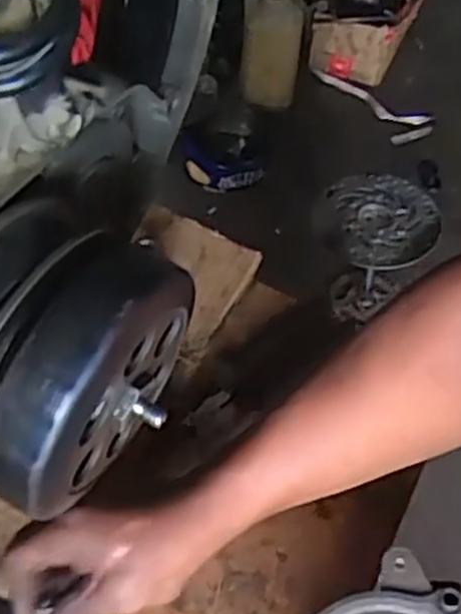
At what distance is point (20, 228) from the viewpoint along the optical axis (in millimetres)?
314

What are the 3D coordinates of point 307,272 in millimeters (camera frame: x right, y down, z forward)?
(136, -61, 1415)

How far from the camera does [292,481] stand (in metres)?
0.463

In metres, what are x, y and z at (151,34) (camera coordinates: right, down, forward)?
(-0.054, -0.187, 0.537)

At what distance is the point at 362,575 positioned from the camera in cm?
55.6

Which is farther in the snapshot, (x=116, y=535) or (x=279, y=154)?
(x=279, y=154)

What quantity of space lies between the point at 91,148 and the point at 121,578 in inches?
9.69

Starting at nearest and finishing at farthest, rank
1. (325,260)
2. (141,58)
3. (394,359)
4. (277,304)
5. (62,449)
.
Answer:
(62,449) < (394,359) < (141,58) < (277,304) < (325,260)

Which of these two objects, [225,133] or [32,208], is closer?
[32,208]

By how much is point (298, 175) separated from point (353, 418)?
1.320 meters

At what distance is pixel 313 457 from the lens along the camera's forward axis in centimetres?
45.6

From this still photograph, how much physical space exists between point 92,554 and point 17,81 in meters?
0.301

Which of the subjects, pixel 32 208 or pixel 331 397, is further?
pixel 331 397

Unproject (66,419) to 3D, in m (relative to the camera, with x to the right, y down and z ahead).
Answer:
(-0.059, 0.040, 0.290)

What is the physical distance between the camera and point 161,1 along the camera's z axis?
519 millimetres

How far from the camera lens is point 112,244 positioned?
32.9 centimetres

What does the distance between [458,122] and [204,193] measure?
64.8cm

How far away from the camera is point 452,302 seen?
16.63 inches

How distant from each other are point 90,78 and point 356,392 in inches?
8.64

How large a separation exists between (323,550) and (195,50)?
363mm

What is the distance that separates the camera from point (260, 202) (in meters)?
1.681

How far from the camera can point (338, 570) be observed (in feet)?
1.831

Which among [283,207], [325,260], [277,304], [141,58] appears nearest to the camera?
[141,58]
